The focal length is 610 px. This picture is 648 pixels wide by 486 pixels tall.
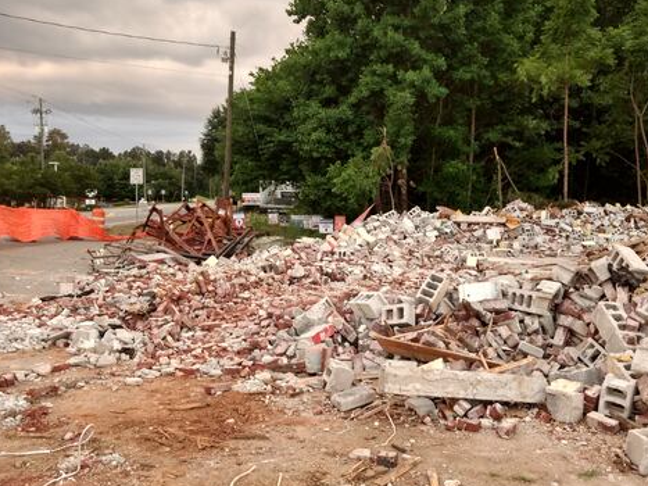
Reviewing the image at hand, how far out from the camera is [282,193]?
37.5 m

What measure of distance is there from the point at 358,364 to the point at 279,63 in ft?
70.6

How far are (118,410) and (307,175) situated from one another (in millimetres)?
17542

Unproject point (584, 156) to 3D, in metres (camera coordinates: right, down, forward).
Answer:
(12.16, -4.04, 27.86)

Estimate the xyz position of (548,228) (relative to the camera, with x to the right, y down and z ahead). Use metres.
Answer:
(5.82, -0.38, 15.62)

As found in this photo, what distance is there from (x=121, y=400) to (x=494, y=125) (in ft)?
70.3

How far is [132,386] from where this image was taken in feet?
22.3

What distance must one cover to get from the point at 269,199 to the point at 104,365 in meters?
30.8

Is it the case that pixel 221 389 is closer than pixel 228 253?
Yes

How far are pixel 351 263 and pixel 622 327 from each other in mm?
6206

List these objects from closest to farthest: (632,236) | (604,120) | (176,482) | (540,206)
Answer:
(176,482) → (632,236) → (540,206) → (604,120)

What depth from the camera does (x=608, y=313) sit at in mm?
6580

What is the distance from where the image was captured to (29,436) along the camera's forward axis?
17.9ft

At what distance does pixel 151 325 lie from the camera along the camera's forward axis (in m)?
8.86

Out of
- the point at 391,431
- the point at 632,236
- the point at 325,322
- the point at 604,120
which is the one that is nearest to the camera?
the point at 391,431

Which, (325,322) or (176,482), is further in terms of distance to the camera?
(325,322)

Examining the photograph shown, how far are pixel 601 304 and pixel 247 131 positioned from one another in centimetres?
1990

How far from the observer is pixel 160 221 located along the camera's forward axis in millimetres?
15446

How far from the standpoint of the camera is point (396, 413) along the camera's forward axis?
574 cm

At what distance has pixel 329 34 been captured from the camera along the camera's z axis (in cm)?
2203

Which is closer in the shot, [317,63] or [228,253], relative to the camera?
[228,253]

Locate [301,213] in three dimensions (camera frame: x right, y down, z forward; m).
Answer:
(-0.89, -1.23, 25.14)

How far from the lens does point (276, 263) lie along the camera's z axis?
11678 millimetres
